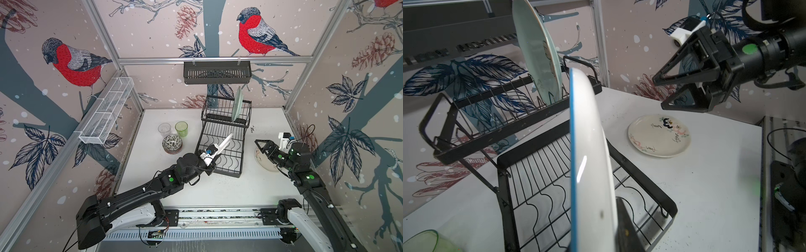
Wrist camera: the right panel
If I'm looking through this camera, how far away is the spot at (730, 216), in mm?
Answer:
297 mm
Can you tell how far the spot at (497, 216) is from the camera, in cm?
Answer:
36.2 cm
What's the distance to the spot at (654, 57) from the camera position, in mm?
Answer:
631 mm
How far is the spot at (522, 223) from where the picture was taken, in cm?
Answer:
32.1 cm
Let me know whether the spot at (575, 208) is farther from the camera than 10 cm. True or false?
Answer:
false
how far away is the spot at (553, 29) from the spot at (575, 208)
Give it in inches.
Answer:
27.7 in
